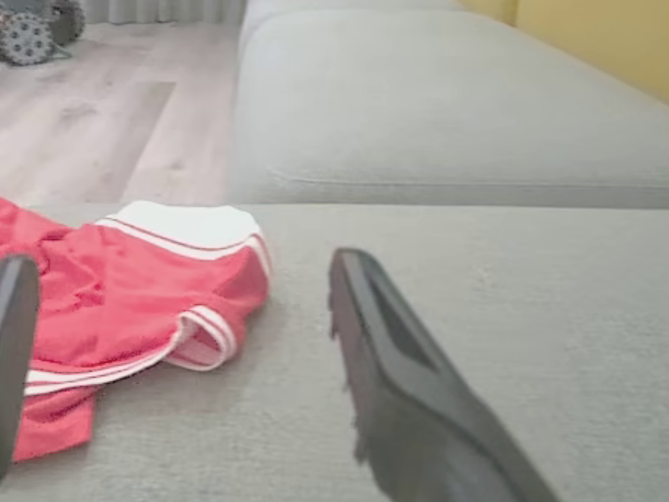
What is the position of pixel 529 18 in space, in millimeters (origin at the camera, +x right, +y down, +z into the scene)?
(409, -501, 1680)

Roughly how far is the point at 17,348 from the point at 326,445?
0.861 ft

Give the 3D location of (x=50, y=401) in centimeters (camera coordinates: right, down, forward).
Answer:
(-12.6, 6.8, 31.7)

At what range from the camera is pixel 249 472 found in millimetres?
316

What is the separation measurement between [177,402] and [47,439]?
0.065 m

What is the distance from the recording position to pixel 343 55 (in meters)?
1.178

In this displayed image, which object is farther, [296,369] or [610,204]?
[610,204]

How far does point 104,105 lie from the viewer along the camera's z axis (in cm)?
221.6

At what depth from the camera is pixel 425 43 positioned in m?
1.283

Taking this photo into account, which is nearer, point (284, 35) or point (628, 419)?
point (628, 419)

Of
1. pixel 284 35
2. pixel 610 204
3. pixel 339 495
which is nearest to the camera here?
pixel 339 495

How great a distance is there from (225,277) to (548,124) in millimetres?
584

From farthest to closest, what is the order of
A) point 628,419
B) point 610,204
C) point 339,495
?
point 610,204 > point 628,419 > point 339,495

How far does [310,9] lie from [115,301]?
1435mm

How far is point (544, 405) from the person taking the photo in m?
0.369

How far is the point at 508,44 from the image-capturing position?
129.8 cm

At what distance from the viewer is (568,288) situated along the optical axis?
0.471m

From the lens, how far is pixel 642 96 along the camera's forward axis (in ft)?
3.552

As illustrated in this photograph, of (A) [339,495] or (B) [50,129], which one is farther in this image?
(B) [50,129]

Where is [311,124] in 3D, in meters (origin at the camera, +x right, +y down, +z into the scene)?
(-0.028, -0.145, 0.859)

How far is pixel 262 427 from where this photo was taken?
0.339m

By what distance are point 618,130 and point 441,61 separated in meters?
0.330

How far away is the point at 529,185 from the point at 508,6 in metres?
1.172
